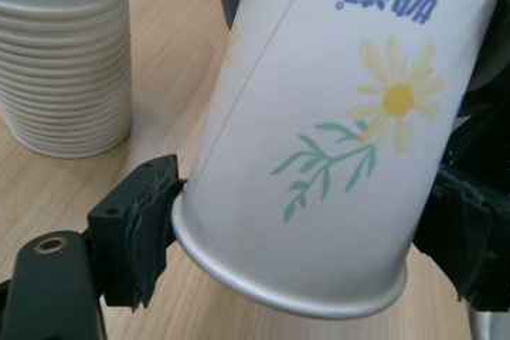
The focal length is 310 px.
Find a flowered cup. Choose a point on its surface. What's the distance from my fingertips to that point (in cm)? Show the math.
Where the fingertips would meet: at (286, 190), depth ~ 11.4 cm
Flowered cup: at (347, 72), depth ~ 5.8 cm
Ahead = object depth - fingertip depth = 5.8 - 11.4 = -5.6 cm
Right of the fingertips ~ 0.7 cm
Down from the fingertips ~ -2.6 cm
Total distance = sqrt(ahead**2 + right**2 + down**2) = sqrt((-5.6)**2 + 0.7**2 + (-2.6)**2) = 6.2 cm
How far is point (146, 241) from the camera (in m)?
0.075
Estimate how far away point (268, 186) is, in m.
0.066
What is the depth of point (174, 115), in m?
0.232
